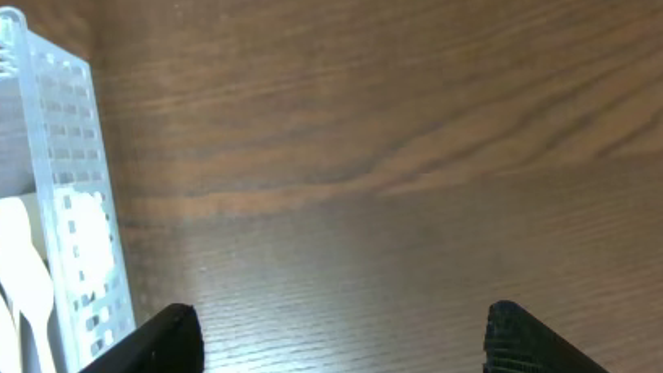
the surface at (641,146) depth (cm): 34.2
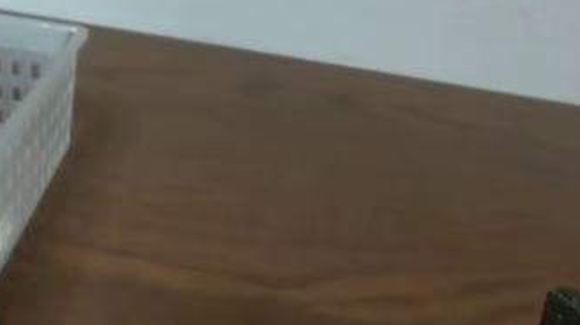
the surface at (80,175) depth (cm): 39.4
